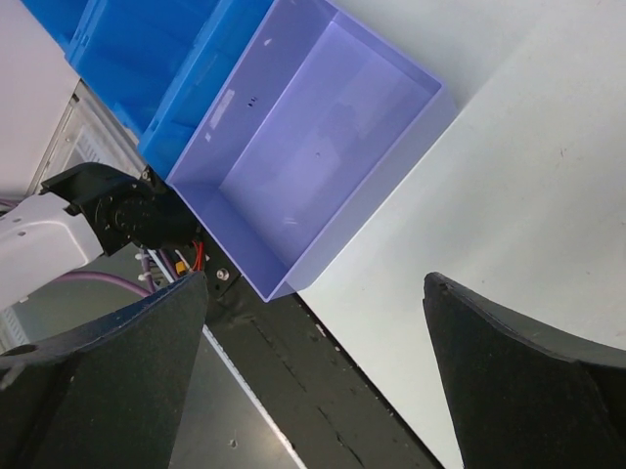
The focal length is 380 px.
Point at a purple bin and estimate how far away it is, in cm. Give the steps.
Location: (323, 116)
Edge pixels: (225, 83), (375, 209)
Span in the image = sqrt((375 - 225)^2 + (209 - 83)^2) = 196 px
Actual span ≈ 17.7 cm
Depth = focal length * actual span / span in the image = 380 * 17.7 / 196 = 34.3 cm
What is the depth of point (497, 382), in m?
0.088
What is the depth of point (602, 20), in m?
0.276
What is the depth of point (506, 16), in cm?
30.5
